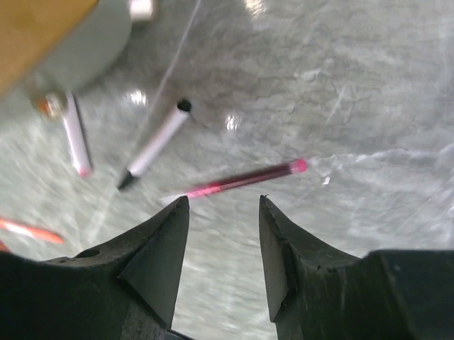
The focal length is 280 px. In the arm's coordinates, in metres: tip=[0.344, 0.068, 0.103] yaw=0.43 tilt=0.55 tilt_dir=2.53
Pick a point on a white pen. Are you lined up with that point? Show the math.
White pen: at (136, 169)
Where the gripper would land: (260, 148)
Error right in the picture ≈ -0.118 m
Error up in the picture ≈ -0.031 m
Picture right, in the arm's axes = (cos(yaw), sin(yaw)) = (cos(0.43), sin(0.43)) = (0.909, 0.417)
Picture up, in the arm's axes = (-sin(yaw), cos(yaw)) = (-0.417, 0.909)
Move = error right × picture right + error up × picture up = -0.118 × (0.909, 0.417) + (-0.031) × (-0.417, 0.909) = (-0.094, -0.077) m
New position = tip + move = (0.344, 0.068) + (-0.094, -0.077) = (0.250, -0.009) m
Length of the move = √((-0.094)² + (-0.077)²) = 0.122 m
Lined up (within 0.02 m)? 0.122 ≥ 0.02, so no
